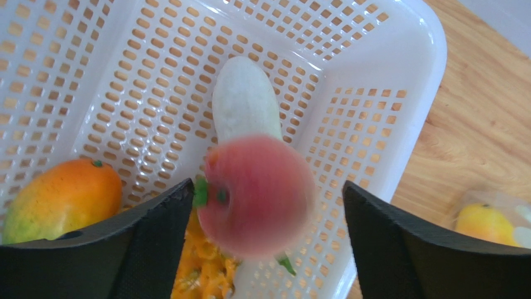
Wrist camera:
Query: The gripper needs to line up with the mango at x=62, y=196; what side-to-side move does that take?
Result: Left by 14.2 cm
